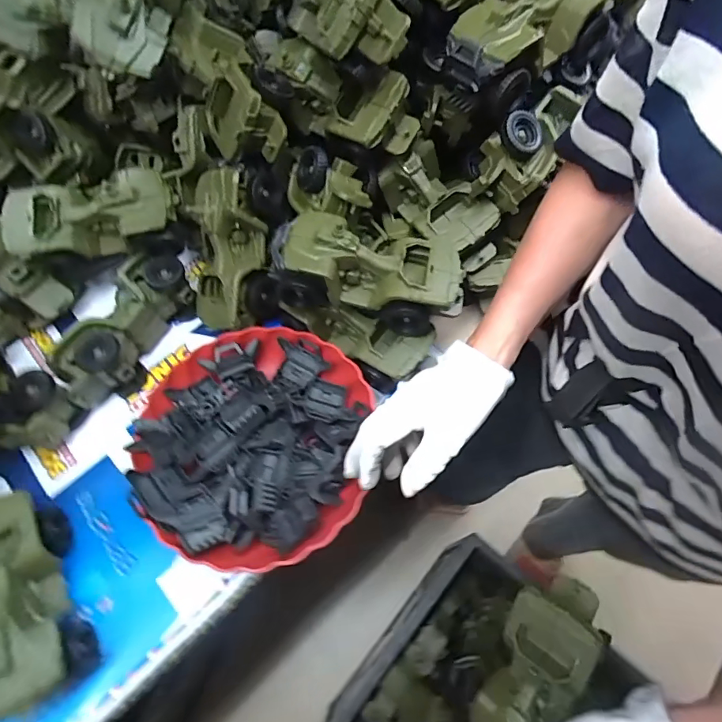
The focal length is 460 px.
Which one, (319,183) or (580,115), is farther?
(319,183)

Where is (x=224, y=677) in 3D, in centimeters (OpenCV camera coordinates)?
(-29.2, 67.9, 98.4)

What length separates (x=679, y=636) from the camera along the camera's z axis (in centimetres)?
103.8

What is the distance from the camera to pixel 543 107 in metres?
0.47

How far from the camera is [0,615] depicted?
1.220 ft

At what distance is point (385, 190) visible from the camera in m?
0.54

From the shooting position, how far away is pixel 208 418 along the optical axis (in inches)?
19.98

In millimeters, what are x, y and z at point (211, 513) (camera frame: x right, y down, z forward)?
(-141, 144, 434)

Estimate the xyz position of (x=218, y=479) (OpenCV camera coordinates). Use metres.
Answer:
(-0.144, 0.120, 0.463)

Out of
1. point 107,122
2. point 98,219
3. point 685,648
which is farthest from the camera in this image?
point 685,648

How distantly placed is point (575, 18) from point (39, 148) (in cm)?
58.0

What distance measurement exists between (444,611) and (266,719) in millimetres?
457

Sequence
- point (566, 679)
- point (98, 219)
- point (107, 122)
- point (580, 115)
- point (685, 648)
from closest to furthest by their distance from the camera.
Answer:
point (580, 115), point (566, 679), point (98, 219), point (107, 122), point (685, 648)

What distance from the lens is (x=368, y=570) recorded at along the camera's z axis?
1.14 m

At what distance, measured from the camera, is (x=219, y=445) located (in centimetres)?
48.1

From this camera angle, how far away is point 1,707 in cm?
35.7

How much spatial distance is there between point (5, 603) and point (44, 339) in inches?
12.26

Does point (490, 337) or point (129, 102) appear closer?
point (490, 337)

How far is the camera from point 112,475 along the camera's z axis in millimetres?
497

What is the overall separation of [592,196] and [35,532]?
1.826 feet

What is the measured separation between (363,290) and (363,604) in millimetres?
911

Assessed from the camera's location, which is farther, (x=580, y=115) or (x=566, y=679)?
(x=566, y=679)

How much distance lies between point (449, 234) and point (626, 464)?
276 millimetres
